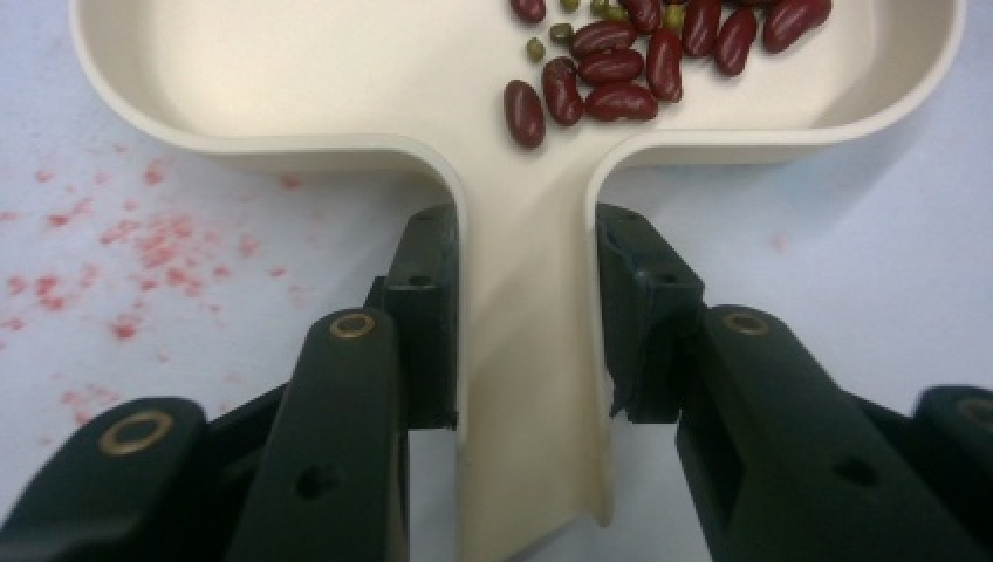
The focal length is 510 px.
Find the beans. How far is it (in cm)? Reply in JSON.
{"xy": [638, 62], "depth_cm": 10.1}
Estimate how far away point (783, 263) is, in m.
0.112
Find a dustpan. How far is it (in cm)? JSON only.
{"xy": [354, 71], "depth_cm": 10.6}
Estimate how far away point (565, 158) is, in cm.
10.2
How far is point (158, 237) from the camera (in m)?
0.116
